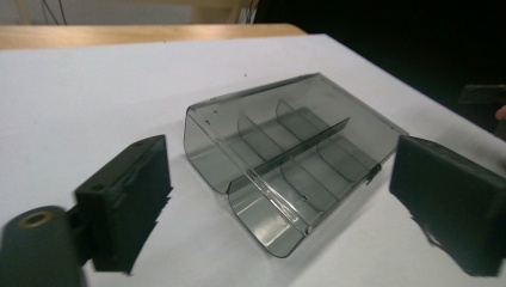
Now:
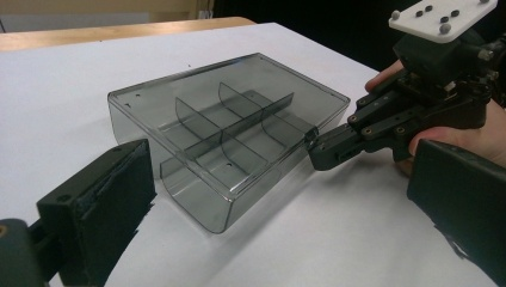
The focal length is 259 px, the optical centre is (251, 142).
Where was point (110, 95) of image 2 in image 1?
[190, 108]
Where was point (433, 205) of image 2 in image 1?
on the gripper
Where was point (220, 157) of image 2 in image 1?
[278, 176]
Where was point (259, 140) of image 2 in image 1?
[314, 163]
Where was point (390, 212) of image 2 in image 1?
[442, 256]
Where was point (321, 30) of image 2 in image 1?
[366, 43]
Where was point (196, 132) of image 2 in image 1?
[256, 149]
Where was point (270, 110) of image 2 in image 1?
[326, 134]
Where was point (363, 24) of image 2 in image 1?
[412, 42]
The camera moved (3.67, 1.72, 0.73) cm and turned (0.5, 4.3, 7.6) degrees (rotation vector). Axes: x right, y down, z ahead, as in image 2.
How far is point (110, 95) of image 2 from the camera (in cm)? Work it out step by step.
In image 1: (190, 108)
Lens distortion: small
Corrected for the turn = (190, 108) rotated by (-0.5, -4.3, -7.6) degrees = (165, 119)
Parallax in x = 165 − 110 = 55 px
Pixels from centre = 165 − 251 = -86 px
Depth = (focal length × move right − pixels from centre × move ahead) / parallax = (259 × 3.67 − (-86) × 0.73) / 55 = (950.53 − (-62.78)) / 55 = 1013.31 / 55 = 18.4 cm
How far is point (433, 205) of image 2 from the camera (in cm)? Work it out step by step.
In image 1: it moves with the camera, so can't triangulate
Estimated depth ≈ 7.6 cm
